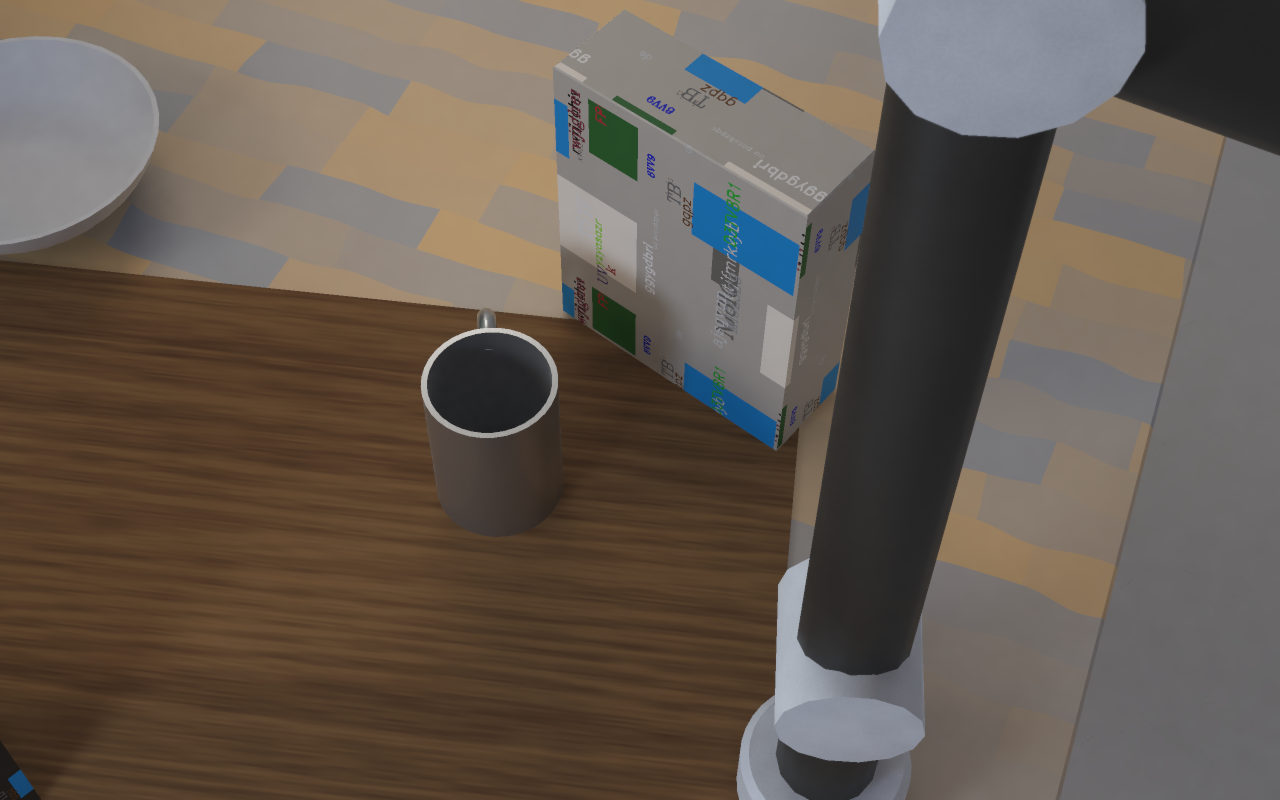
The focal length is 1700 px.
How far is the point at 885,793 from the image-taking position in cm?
78.5

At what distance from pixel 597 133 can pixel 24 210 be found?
395 millimetres

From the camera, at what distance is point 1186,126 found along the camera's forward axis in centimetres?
109.1

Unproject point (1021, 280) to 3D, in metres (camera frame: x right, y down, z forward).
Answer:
(0.227, -0.071, 1.014)

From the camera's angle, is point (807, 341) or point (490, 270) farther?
point (490, 270)

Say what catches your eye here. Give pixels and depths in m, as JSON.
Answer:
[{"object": "box", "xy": [706, 224], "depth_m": 0.841}]

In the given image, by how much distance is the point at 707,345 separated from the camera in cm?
91.4

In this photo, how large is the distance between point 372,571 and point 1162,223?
0.522 meters

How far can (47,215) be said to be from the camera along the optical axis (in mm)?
1030

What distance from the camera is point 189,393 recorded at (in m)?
0.958

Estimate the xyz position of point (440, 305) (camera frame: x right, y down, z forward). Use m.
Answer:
(-0.117, -0.055, 0.998)

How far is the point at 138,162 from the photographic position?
103.1cm

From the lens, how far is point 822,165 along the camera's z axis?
2.632 feet

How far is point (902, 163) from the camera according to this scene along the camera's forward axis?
45.5cm

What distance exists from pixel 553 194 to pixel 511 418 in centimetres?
18.4

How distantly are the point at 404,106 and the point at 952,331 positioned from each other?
0.664m

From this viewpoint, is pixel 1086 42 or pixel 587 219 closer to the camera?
pixel 1086 42

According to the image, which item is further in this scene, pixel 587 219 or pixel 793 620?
pixel 587 219
